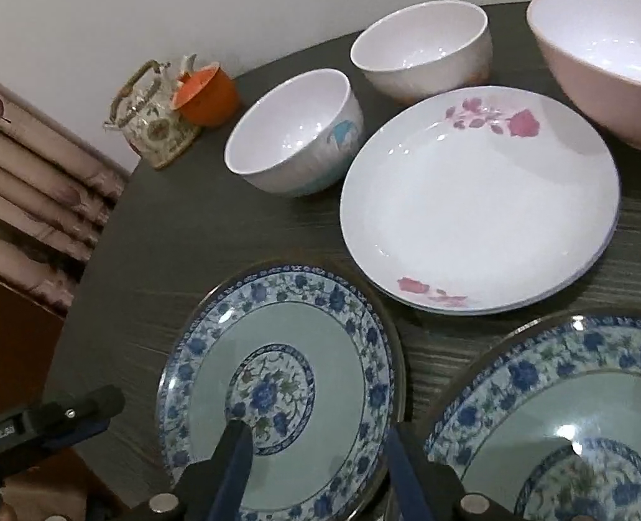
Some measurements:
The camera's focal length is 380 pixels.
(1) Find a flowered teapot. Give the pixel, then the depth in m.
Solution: (149, 115), 0.464 m
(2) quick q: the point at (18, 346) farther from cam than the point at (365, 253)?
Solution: yes
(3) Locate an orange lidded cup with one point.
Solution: (204, 92)
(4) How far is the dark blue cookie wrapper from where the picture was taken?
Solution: I can't see the dark blue cookie wrapper here.
